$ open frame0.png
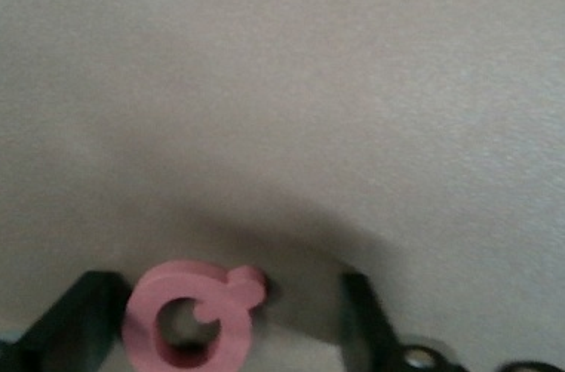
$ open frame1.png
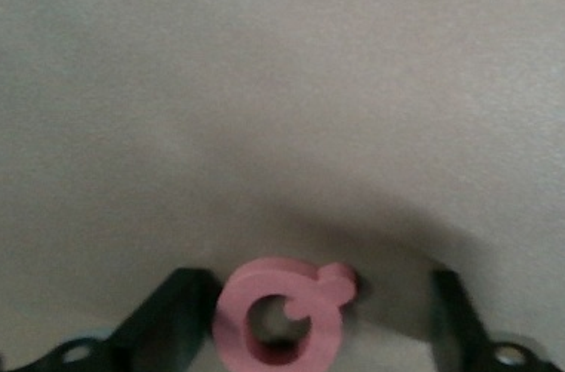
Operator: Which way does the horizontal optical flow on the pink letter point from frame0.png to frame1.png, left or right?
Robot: right
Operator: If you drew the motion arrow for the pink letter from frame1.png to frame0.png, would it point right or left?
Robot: left
